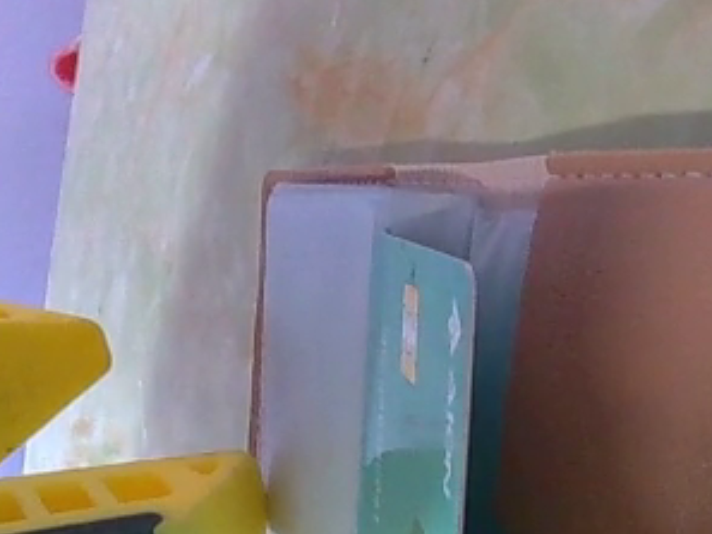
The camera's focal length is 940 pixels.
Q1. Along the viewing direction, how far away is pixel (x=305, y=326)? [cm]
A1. About 16.7 cm from the camera.

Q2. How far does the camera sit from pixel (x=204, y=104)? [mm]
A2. Estimated at 295 mm.

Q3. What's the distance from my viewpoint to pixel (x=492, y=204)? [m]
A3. 0.127 m or so.

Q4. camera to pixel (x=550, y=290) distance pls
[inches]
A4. Approximately 4.5 in.

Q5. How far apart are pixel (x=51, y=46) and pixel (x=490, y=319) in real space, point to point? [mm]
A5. Just about 594 mm.

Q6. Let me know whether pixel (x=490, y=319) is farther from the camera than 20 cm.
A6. nope

